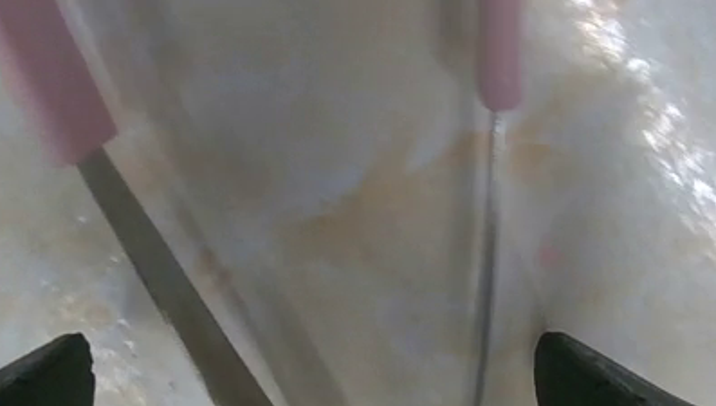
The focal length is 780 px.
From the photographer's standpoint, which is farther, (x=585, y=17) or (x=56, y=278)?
(x=56, y=278)

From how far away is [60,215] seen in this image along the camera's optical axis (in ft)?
0.504

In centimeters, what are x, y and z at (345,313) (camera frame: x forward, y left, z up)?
(15.3, 0.3, -2.2)

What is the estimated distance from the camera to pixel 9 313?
16.0cm

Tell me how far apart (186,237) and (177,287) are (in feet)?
0.036

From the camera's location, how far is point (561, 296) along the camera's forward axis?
14.8 cm

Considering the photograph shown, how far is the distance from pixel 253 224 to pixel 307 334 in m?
0.025

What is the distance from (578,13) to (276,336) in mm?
82

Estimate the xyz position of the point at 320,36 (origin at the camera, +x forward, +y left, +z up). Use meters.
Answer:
(0.140, 0.007, 0.029)

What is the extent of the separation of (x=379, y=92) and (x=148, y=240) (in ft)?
0.178

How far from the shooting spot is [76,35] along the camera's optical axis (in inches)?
5.68

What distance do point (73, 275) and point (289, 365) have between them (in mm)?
48

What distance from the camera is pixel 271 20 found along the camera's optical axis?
140 millimetres

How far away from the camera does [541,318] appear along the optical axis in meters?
0.150

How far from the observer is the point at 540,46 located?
0.450 feet

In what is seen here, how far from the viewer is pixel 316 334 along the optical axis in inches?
6.10

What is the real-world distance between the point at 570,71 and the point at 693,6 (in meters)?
0.022

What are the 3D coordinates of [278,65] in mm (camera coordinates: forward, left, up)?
(142, 15, 25)

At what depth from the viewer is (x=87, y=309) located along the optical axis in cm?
15.8
